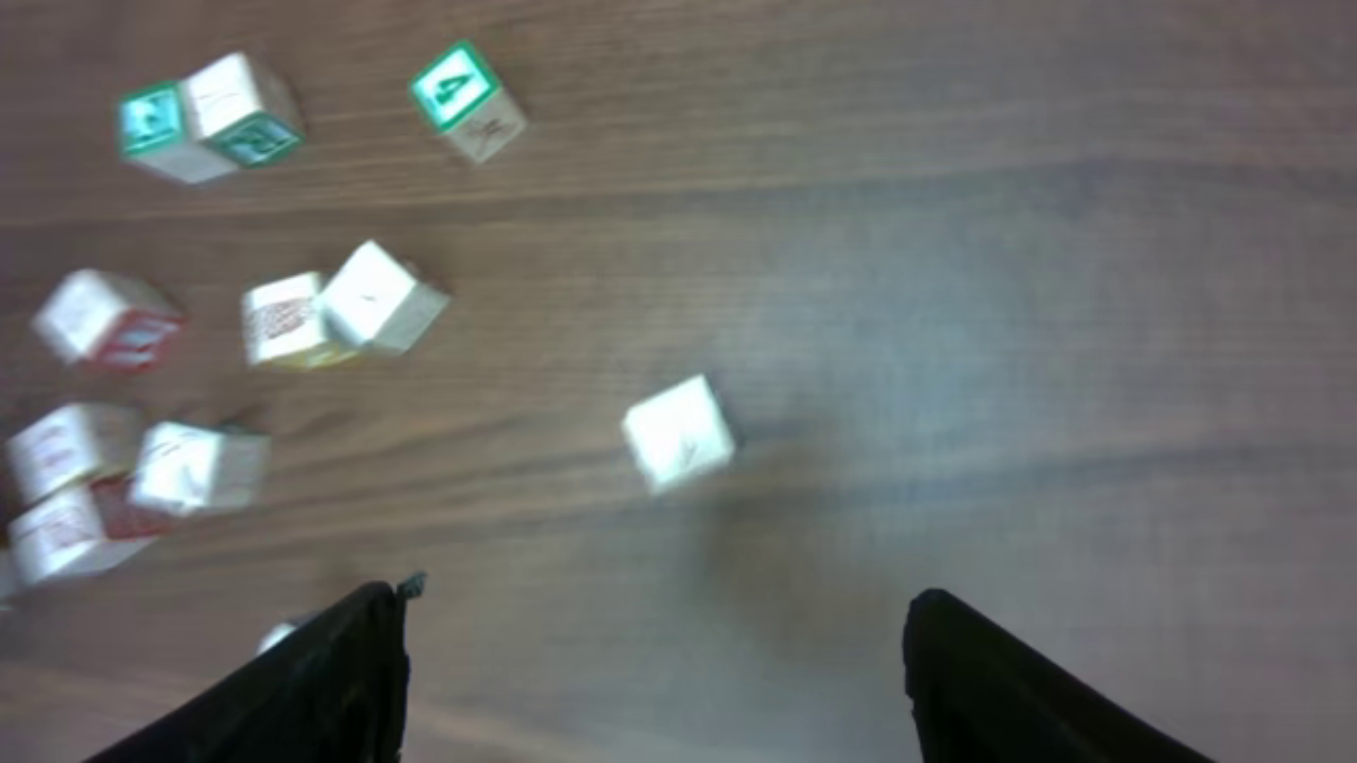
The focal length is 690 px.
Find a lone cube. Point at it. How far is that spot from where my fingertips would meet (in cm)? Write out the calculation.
Where the fingertips would meet: pixel (671, 631), depth ≈ 9.5 cm
Lone cube: pixel (679, 433), depth ≈ 23.6 cm
Ahead = object depth − fingertip depth = 23.6 − 9.5 = 14.1 cm
Right of the fingertips ≈ 0.3 cm
Down from the fingertips ≈ -1.6 cm
Total distance = √(ahead² + right² + down²) = √(14.1² + 0.3² + (-1.6)²) = 14.2 cm
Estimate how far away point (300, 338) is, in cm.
27.0
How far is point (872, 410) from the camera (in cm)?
25.3
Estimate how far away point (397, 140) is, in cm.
30.7
